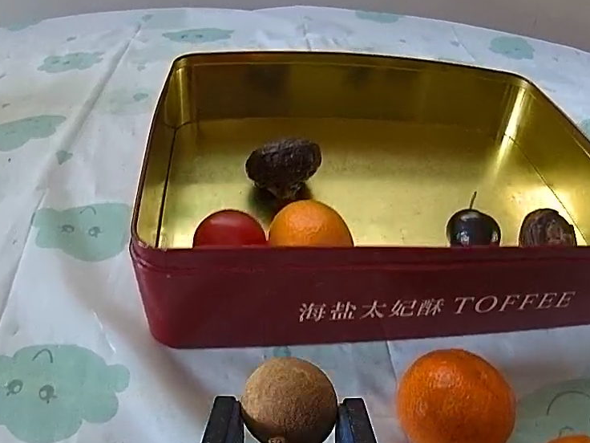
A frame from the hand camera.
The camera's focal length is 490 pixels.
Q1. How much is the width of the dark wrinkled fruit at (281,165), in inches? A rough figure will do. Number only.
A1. 1

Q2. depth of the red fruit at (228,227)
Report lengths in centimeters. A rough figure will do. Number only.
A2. 20

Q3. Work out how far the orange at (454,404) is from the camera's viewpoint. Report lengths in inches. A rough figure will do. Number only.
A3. 6

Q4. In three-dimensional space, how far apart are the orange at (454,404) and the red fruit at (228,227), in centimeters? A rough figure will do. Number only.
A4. 11

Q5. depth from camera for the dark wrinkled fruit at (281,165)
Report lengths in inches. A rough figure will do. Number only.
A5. 9

